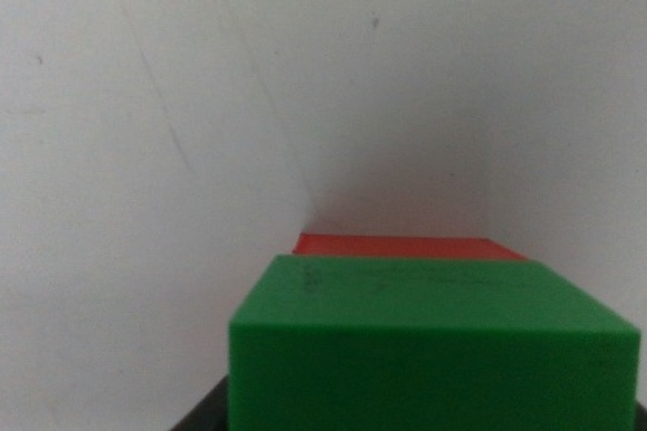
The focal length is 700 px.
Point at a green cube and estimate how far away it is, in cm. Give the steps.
Pixel: (435, 374)
Opposite edges: (230, 393), (633, 393)
Apparent size = 633 - 230 = 403 px
Physical size ~ 5.2 cm
Depth = focal length * physical size / apparent size = 700 * 5.2 / 403 = 9.0 cm
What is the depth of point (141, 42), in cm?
16.8
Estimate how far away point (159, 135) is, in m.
0.171
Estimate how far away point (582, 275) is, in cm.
18.3
